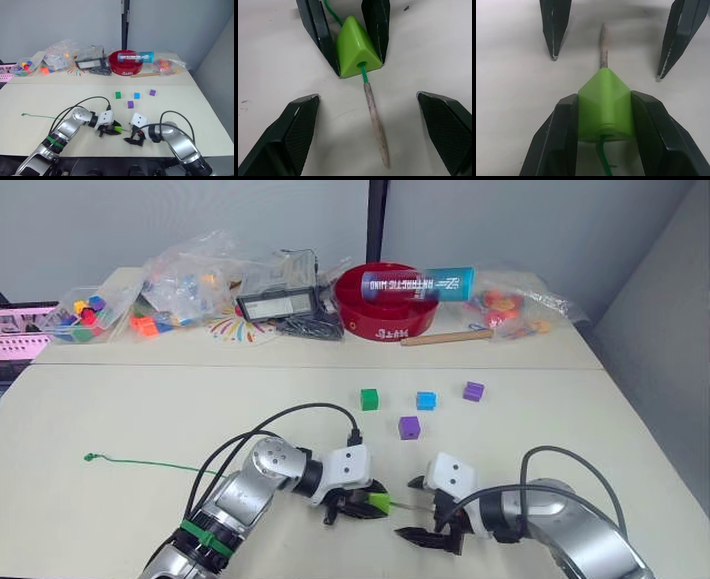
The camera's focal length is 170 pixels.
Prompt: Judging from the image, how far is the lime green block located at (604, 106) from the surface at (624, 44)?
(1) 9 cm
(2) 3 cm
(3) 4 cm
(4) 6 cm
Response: 4

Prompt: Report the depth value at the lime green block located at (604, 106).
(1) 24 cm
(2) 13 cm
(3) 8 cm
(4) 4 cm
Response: 3

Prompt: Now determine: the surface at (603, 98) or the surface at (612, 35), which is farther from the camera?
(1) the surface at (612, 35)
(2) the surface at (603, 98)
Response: 1

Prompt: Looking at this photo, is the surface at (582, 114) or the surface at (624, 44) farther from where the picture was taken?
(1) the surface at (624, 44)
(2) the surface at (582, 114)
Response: 1

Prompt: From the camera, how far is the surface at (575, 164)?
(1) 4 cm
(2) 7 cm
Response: 2

